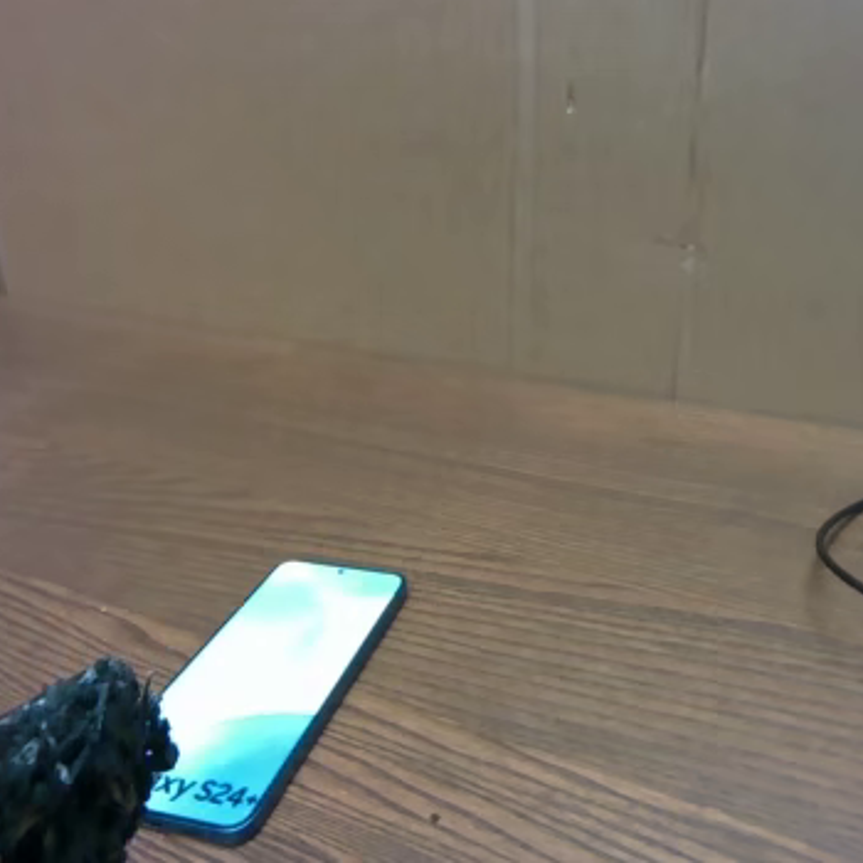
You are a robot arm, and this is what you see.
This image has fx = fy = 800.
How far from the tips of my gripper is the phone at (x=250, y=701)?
29.3 cm.
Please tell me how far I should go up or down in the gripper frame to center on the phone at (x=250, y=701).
18.3 cm down.
